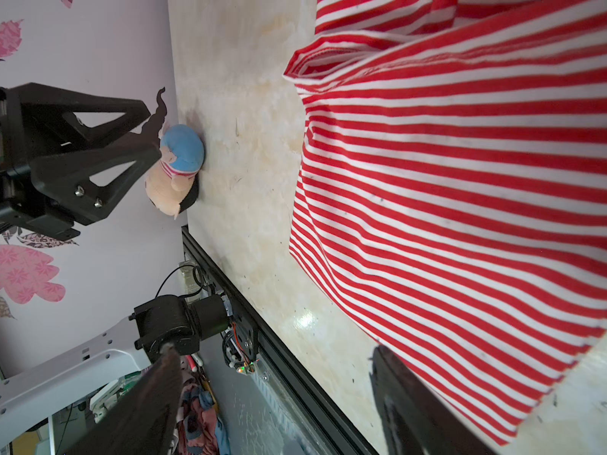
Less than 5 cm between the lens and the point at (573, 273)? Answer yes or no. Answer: no
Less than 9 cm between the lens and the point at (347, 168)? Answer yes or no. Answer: no
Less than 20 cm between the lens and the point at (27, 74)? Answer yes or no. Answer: no
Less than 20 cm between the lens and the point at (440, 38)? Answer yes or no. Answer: yes
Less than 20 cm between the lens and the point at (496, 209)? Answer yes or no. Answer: yes
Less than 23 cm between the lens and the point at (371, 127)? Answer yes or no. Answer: yes
